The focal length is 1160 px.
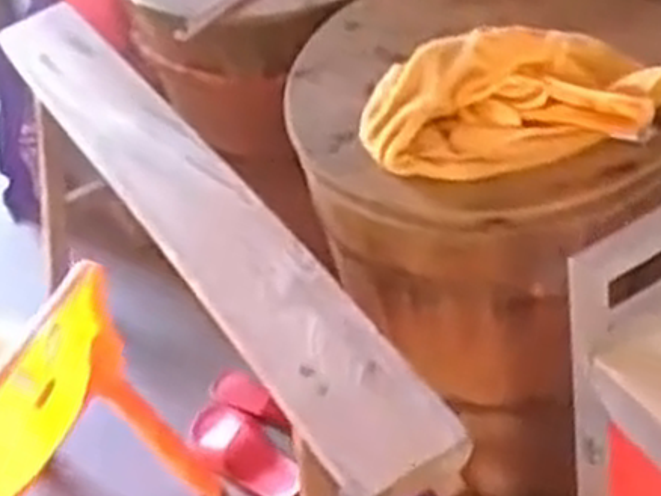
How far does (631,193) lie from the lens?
4.083 ft

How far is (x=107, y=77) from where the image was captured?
5.399 ft

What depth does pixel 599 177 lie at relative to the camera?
1.253m

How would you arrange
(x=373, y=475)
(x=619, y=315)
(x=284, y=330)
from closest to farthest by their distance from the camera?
(x=619, y=315)
(x=373, y=475)
(x=284, y=330)

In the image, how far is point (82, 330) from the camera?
1481 millimetres

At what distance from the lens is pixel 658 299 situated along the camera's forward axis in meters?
0.982

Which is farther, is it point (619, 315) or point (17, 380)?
point (17, 380)

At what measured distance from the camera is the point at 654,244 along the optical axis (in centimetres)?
96.0

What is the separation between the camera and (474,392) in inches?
54.62

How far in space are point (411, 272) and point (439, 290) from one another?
0.039 meters

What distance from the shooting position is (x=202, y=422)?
1.865 metres

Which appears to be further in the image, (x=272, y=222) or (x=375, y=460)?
(x=272, y=222)

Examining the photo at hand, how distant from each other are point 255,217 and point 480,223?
295mm

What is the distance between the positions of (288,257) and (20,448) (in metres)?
0.391

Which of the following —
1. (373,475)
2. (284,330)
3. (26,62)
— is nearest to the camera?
(373,475)

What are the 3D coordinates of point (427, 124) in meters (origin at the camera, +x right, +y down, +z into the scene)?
(0.107, -0.136, 1.264)

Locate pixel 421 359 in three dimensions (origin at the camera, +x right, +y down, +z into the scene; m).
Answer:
(0.108, 0.131, 1.376)

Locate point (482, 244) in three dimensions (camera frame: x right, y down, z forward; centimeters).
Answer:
(16.3, -0.3, 124.1)

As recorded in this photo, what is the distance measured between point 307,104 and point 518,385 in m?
0.413

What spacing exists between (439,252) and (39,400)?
515 mm

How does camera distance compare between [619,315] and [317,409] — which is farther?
[317,409]

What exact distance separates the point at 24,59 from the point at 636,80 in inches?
39.54

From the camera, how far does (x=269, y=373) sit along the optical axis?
1.287 meters
